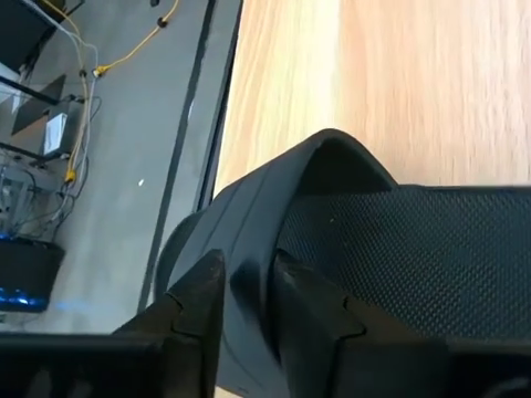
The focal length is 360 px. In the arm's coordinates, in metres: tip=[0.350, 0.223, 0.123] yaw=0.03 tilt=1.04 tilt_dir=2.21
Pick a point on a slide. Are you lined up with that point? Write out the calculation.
Slide: pixel (251, 237)
Going straight down, the gripper lands at: (367, 300)
Gap right in the picture ≈ 0.007 m (measured parallel to the ground, though from here the point appears left of the landing spot)
Gap up in the picture ≈ 0.006 m
Picture right, in the arm's axes = (cos(yaw), sin(yaw)) = (cos(0.03), sin(0.03)) = (1.000, 0.030)
Picture up, in the arm's axes = (-sin(yaw), cos(yaw)) = (-0.030, 1.000)
Move = gap right × picture right + gap up × picture up = 0.007 × (1.000, 0.030) + 0.006 × (-0.030, 1.000) = (0.007, 0.006) m
Target = tip + move = (0.350, 0.223) + (0.007, 0.006) = (0.357, 0.229) m
Distance to move = √(0.007² + 0.006²) = 0.009 m
Lined up (within 0.02 m)? 0.009 < 0.02, so yes
